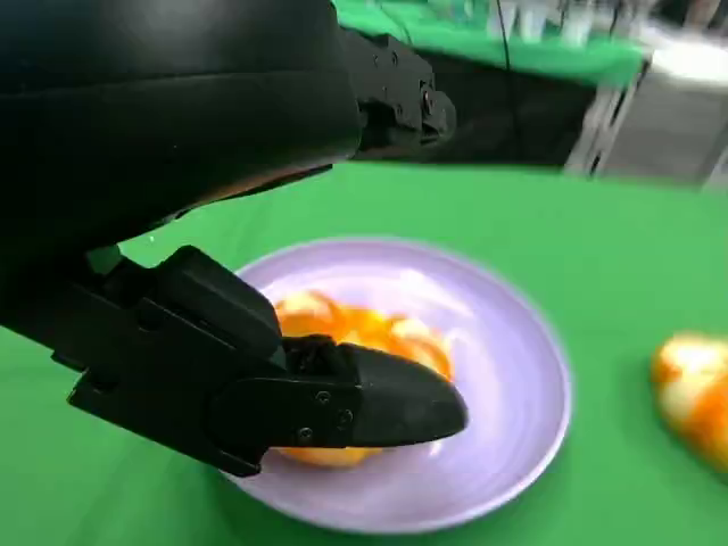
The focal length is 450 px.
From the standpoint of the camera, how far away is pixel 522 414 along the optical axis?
23.9 centimetres

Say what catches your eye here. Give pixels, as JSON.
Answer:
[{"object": "plate", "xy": [516, 387]}]

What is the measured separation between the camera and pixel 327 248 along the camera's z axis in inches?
12.86

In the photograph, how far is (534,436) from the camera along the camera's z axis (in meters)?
0.222

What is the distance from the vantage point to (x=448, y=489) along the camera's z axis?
0.205 metres

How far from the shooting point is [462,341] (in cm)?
28.6

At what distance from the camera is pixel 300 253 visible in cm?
31.6
